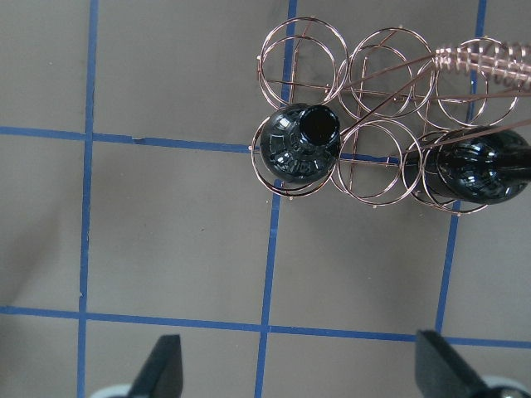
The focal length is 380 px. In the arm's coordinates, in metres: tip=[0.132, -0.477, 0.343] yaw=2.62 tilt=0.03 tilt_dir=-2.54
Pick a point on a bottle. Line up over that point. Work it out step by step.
Bottle: at (299, 138)
Spot straight below the gripper: (274, 225)
Offset right in the picture ≈ 0.011 m
Offset up in the picture ≈ 0.091 m
Picture right, in the arm's axes = (cos(yaw), sin(yaw)) = (cos(2.62), sin(2.62)) = (-0.867, 0.498)
Picture up, in the arm's axes = (-sin(yaw), cos(yaw)) = (-0.498, -0.867)
Move = offset right × picture right + offset up × picture up = 0.011 × (-0.867, 0.498) + 0.091 × (-0.498, -0.867) = (-0.055, -0.073) m
Goal = tip + move = (0.132, -0.477) + (-0.055, -0.073) = (0.077, -0.550) m
Length of the move = √((-0.055)² + (-0.073)²) = 0.091 m
Lined up already (within 0.02 m)? 0.091 ≥ 0.02, so no
